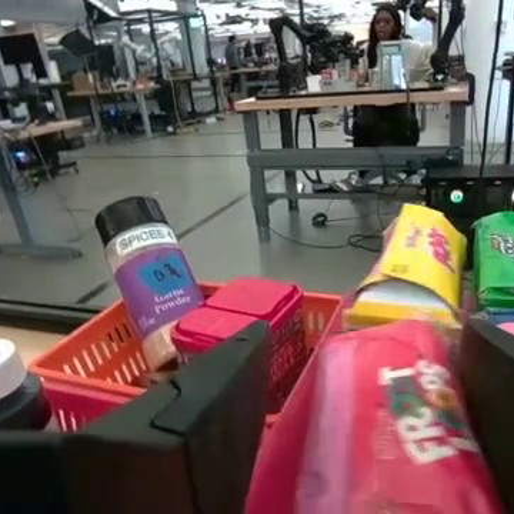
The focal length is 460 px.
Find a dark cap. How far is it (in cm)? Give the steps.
Pixel: (136, 212)
Edges: (96, 228), (159, 206)
Span in the image = √((159 - 96)² + (228 - 206)²) = 67 px
Real span ≈ 4.2 cm
Depth = focal length × real span / span in the image = 460 × 4.2 / 67 = 28.8 cm
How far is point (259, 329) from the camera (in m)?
0.10
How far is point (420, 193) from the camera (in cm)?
251.9
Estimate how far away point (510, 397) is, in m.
0.08
